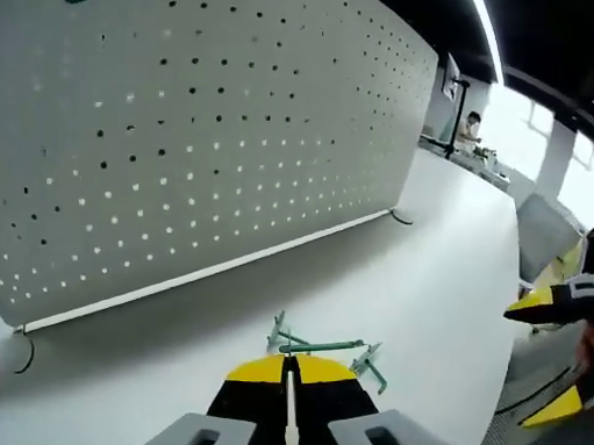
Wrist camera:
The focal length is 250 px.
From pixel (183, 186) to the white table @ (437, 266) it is 40.4 cm.
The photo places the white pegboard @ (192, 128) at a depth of 18.4 cm.
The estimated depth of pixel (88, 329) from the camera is 17.0 cm.
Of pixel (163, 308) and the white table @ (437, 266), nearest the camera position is pixel (163, 308).
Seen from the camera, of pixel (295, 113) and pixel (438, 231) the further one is pixel (438, 231).
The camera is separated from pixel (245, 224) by 28.0 cm.
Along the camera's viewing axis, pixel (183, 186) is 20.6 cm out.
